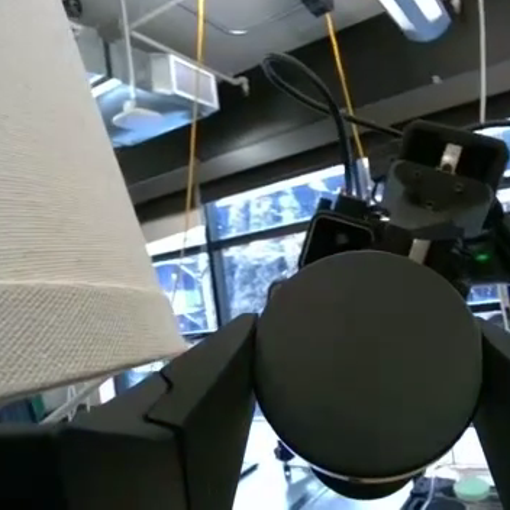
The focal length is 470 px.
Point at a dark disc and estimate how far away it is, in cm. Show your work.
Pixel: (370, 335)
Opposite edges: (368, 251), (368, 478)
Apparent span = 478 - 251 = 227 px
Real span ~ 4.3 cm
Depth = focal length * real span / apparent span = 470 * 4.3 / 227 = 8.9 cm
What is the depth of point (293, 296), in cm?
9.5
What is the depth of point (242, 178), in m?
4.133
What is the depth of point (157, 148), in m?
4.218
